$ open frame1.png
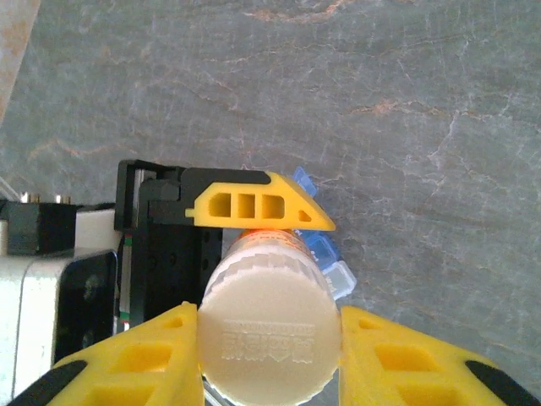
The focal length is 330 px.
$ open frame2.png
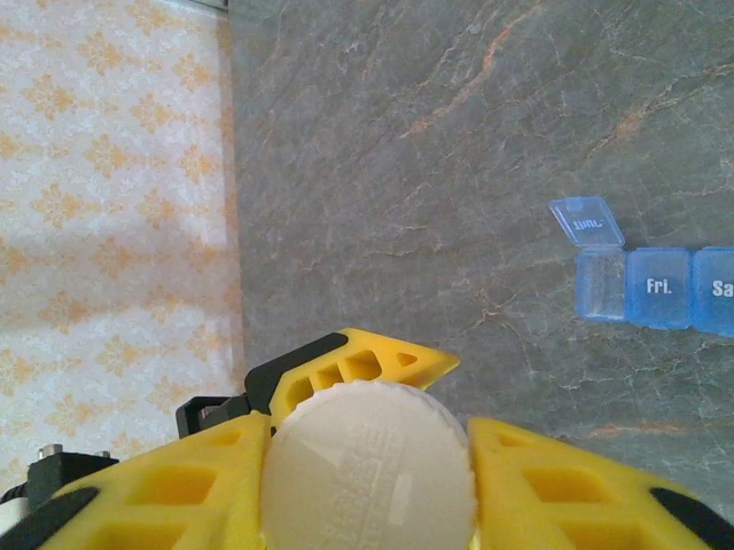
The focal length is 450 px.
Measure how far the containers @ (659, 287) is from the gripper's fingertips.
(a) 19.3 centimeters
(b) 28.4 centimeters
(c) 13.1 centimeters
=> (a) 19.3 centimeters
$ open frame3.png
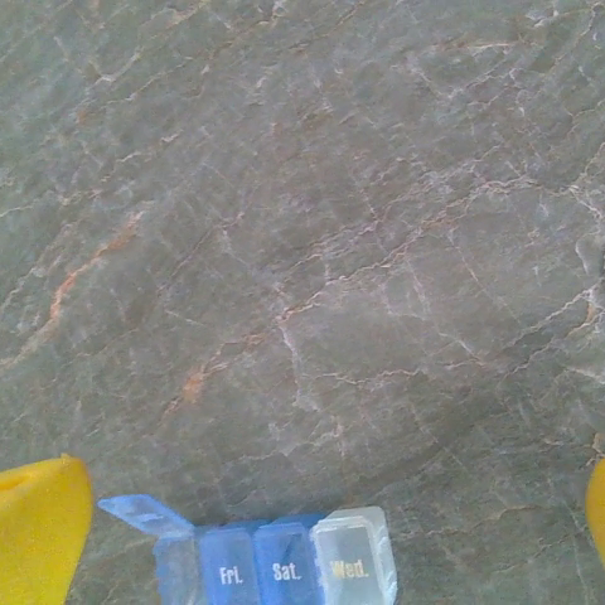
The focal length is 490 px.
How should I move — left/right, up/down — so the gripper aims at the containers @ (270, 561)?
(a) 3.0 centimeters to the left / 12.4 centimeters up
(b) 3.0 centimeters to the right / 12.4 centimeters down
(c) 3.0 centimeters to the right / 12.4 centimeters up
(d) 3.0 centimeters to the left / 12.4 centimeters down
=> (d) 3.0 centimeters to the left / 12.4 centimeters down
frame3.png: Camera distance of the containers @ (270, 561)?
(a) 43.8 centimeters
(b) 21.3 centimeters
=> (b) 21.3 centimeters
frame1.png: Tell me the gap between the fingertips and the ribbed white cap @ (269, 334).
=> 0.7 centimeters.
